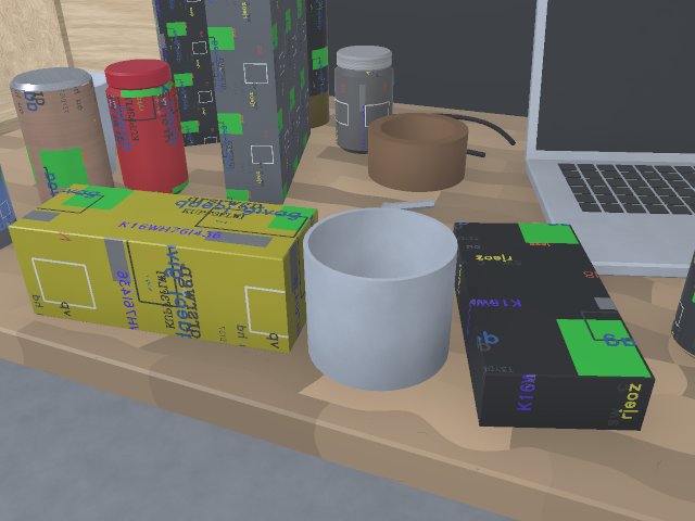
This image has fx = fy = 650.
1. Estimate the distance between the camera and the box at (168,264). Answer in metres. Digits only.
0.41
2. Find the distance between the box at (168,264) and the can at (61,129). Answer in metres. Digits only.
0.22
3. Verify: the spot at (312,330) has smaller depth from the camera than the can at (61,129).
Yes.
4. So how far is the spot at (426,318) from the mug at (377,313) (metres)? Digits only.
0.03
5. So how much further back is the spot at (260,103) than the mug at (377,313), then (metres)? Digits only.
0.21
